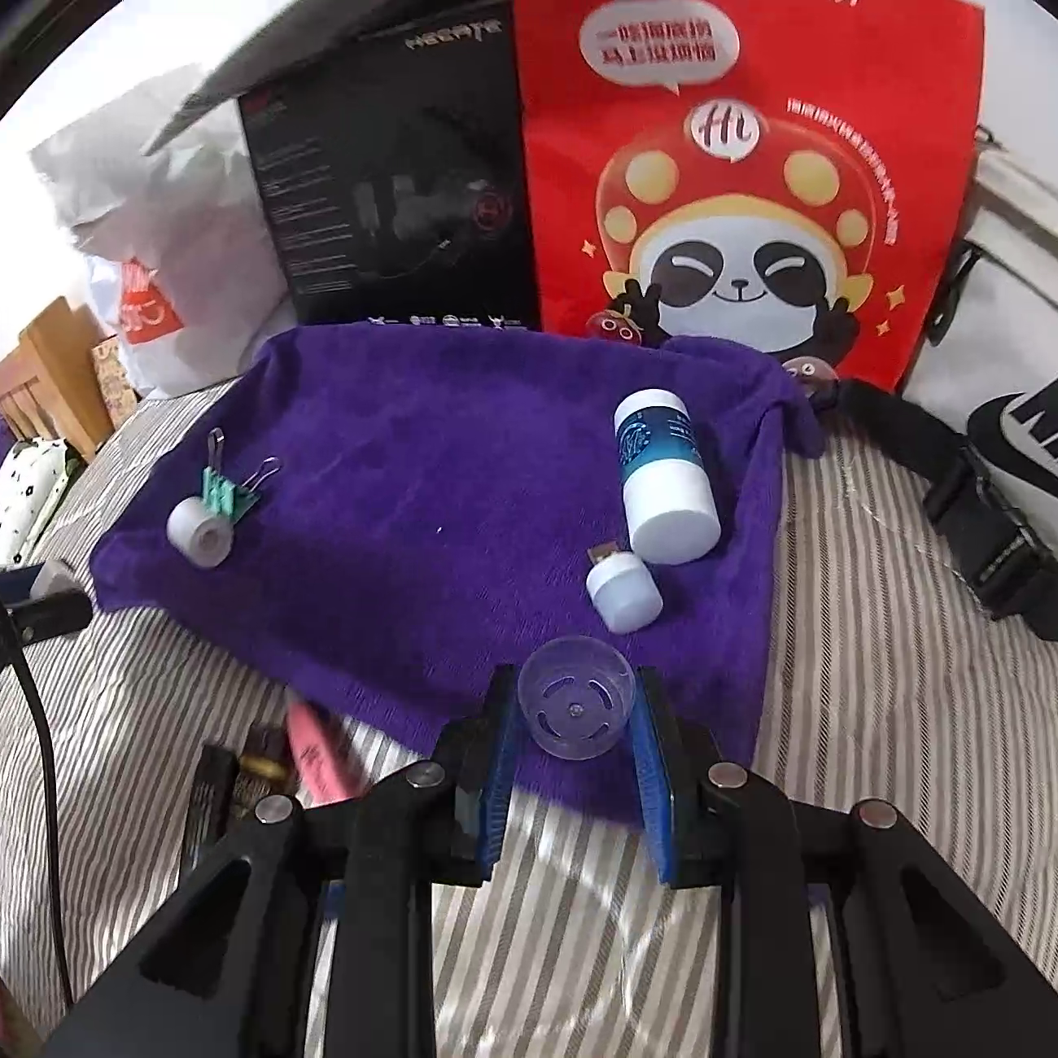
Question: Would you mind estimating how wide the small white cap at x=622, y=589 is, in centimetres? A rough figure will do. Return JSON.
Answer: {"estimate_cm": 2}

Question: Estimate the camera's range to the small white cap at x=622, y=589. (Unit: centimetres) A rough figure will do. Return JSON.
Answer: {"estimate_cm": 18}

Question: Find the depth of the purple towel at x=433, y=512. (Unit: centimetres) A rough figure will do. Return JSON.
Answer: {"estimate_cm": 23}

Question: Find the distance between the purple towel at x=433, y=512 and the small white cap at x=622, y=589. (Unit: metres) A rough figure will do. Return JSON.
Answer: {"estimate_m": 0.10}

